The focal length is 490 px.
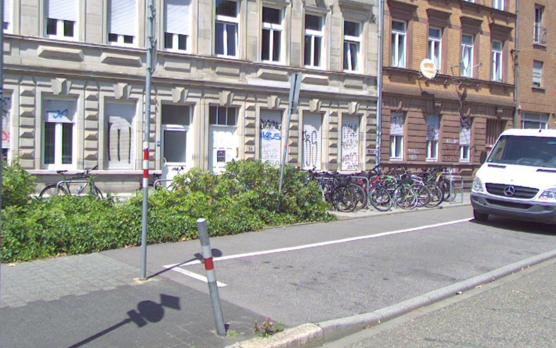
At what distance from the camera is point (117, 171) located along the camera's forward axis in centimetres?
1470

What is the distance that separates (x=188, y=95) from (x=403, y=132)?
9.88 meters

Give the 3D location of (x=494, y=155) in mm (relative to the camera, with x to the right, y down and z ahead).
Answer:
(5253, -451, 12998)

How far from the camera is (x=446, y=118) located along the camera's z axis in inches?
895

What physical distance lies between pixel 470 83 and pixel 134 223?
19.9 m

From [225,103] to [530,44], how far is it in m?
17.3

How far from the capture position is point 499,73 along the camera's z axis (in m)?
25.6

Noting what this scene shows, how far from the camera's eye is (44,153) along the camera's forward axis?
14247mm

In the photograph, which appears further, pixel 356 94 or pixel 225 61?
pixel 356 94

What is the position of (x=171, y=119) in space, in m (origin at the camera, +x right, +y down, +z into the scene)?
(-3.78, -1.86, 17.12)

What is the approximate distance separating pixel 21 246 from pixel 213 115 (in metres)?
11.1

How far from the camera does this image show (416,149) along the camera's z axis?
21.7 m

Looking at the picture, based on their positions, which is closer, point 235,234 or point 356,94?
point 235,234

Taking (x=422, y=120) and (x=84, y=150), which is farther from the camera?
(x=422, y=120)

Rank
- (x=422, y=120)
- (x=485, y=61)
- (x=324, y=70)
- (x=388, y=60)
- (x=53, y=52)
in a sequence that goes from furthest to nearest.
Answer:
(x=485, y=61)
(x=422, y=120)
(x=388, y=60)
(x=324, y=70)
(x=53, y=52)

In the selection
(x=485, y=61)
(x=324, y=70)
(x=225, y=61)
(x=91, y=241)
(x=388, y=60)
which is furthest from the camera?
(x=485, y=61)

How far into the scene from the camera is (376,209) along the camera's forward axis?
44.7ft

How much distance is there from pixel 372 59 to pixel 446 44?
4484 millimetres

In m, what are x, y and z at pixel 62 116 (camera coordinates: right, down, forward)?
(-6.46, -1.66, 14.00)

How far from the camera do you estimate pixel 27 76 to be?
43.4 feet

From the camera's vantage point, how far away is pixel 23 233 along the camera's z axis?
627 cm

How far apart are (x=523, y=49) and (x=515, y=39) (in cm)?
76

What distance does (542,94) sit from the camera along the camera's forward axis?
26919mm
